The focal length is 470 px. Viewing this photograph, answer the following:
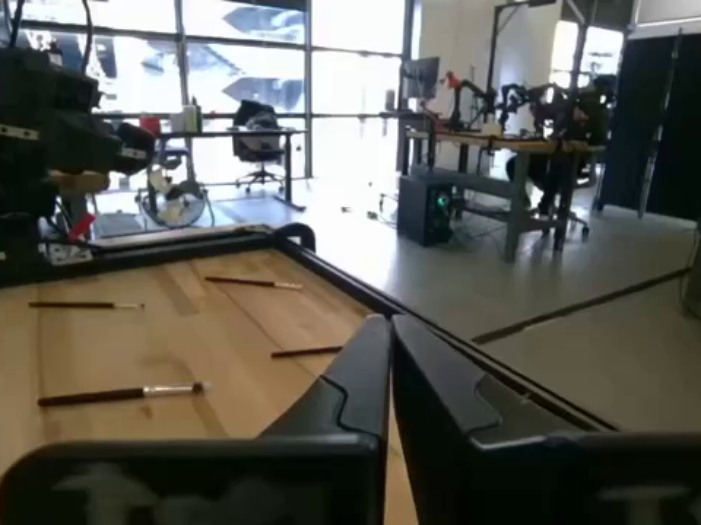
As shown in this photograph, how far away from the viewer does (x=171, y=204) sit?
12.942ft

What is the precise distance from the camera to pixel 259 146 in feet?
15.599

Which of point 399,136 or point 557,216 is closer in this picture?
point 557,216

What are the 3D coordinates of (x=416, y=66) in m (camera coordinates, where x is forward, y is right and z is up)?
(4.085, 0.570, 1.690)

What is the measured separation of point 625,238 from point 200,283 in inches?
162.40

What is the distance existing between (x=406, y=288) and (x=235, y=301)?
90.02 inches

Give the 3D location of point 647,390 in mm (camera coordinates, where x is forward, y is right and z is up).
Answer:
(1871, 1174, -505)

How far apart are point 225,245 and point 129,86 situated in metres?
4.295

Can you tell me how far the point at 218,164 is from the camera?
4672 millimetres

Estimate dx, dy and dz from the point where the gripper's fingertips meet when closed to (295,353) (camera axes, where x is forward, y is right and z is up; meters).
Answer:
(0.376, -0.067, -0.075)

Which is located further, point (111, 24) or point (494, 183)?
point (111, 24)

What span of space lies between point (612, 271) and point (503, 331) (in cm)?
132.9

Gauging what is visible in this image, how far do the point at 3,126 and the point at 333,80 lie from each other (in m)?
4.926

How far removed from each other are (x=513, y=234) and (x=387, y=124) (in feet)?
7.461

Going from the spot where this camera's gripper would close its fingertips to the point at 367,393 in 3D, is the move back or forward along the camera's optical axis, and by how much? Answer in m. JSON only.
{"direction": "back", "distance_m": 0.039}

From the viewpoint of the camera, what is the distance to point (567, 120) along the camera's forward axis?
3292 mm

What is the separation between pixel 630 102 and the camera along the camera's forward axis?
4437mm

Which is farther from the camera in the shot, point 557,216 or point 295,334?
point 557,216

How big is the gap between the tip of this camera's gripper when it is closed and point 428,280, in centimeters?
288.0

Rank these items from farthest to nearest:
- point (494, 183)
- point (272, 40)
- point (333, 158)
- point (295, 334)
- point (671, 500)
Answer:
1. point (333, 158)
2. point (272, 40)
3. point (494, 183)
4. point (295, 334)
5. point (671, 500)

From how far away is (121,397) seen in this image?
0.409m

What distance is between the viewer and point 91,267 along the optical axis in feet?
2.225

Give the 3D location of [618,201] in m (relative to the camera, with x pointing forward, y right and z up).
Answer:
(4.693, 2.655, 0.601)

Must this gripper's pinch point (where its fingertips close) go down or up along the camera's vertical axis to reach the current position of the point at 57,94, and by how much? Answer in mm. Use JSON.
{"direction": "up", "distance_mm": 200}

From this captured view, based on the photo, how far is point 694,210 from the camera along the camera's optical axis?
163.57 inches

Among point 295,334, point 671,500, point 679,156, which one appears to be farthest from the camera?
point 679,156

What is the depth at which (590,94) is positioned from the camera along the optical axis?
10.929 feet
